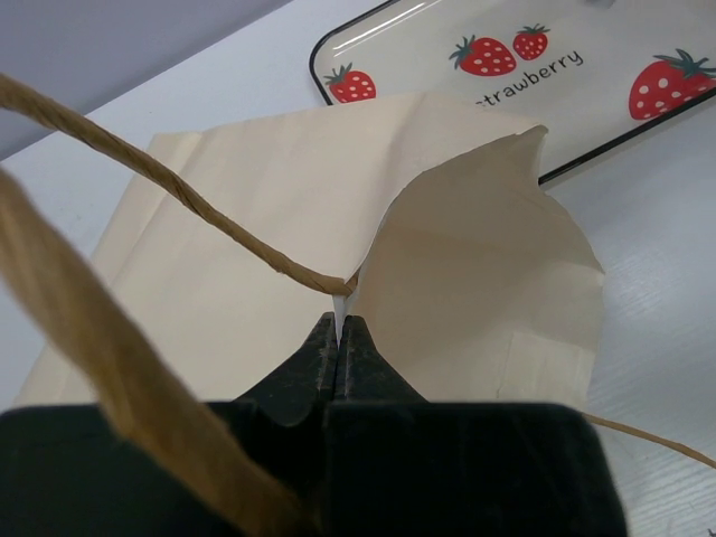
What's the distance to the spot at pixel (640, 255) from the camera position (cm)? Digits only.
34.0
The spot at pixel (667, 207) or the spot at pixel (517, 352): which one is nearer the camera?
spot at pixel (517, 352)
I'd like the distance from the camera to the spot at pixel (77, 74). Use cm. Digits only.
48.9
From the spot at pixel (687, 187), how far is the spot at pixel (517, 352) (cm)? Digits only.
20.9
